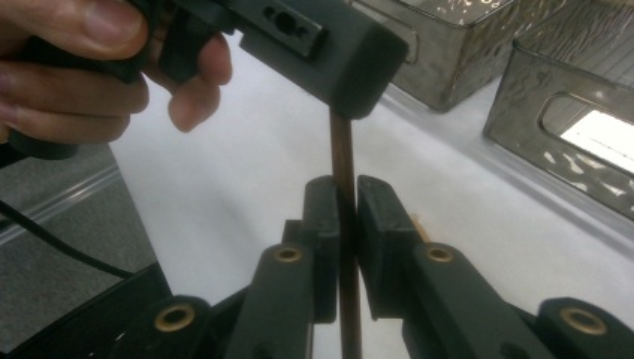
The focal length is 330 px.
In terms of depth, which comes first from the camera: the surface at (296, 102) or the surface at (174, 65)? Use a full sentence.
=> Comparing how far the surface at (296, 102) and the surface at (174, 65) are from the camera, the nearer is the surface at (174, 65).
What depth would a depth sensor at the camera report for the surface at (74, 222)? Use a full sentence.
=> In camera coordinates, the surface at (74, 222) has a depth of 108.4 cm.
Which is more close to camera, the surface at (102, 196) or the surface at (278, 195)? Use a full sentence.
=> Of the two, the surface at (102, 196) and the surface at (278, 195), the one nearest the camera is the surface at (278, 195).
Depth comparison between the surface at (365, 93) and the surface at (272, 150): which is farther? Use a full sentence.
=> As for the surface at (365, 93) and the surface at (272, 150), the farther away is the surface at (272, 150).
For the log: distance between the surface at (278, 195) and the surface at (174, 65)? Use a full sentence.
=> The 3D distance between the surface at (278, 195) and the surface at (174, 65) comes to 12.7 cm.
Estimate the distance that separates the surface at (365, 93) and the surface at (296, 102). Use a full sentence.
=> A straight line from the surface at (365, 93) to the surface at (296, 102) would be 22.2 cm long.
